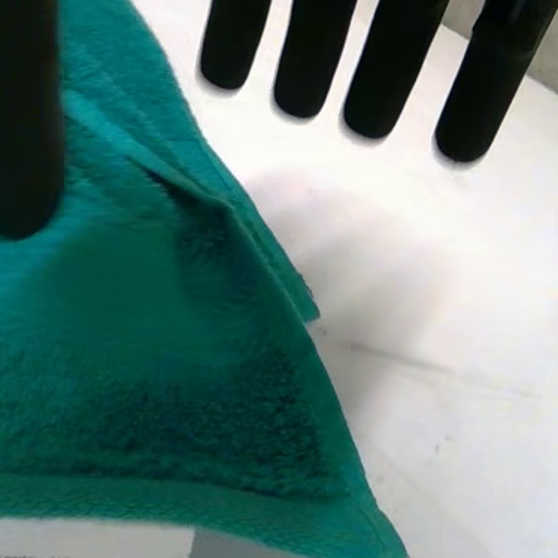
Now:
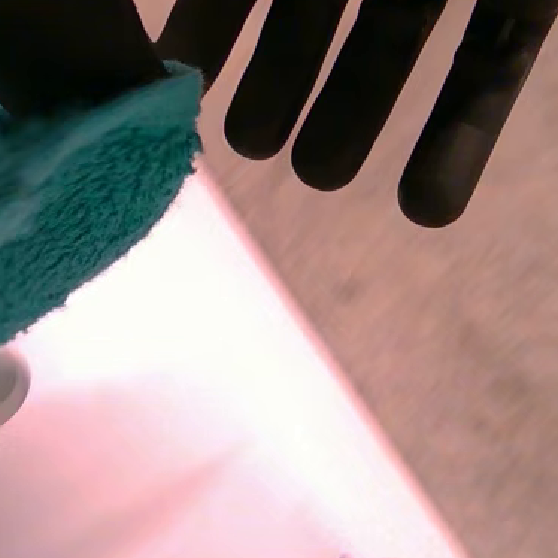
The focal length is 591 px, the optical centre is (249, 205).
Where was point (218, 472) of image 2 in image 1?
out of view
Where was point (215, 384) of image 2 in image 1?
[548, 166]
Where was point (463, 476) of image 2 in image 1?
out of view
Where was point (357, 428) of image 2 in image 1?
out of view
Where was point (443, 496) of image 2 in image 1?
out of view
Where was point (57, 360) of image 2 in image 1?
[385, 163]
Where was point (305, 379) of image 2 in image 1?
out of view
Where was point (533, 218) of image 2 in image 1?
out of view
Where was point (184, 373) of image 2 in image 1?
[512, 160]
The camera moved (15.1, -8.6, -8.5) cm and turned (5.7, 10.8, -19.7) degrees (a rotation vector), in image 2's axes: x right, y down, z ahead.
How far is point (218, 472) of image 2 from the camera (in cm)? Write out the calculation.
Match in image 1: out of view, so can't triangulate
Depth by eye ~ 46.0 cm
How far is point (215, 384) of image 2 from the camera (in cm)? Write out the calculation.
Match in image 1: (548, 166)
Lens distortion: small
Without the rotation = (548, 166) rotated by (-5.7, -10.8, 19.7) degrees = (408, 303)
Parallax in x = 408 - 215 = 193 px
Pixels from centre = 408 - 249 = 159 px
Depth = (focal length * move right - pixels from centre * move ahead) / parallax = (591 * 15.1 - 159 * (-8.5)) / 193 = (8924.1 - (-1351.5)) / 193 = 10275.6 / 193 = 53.2 cm
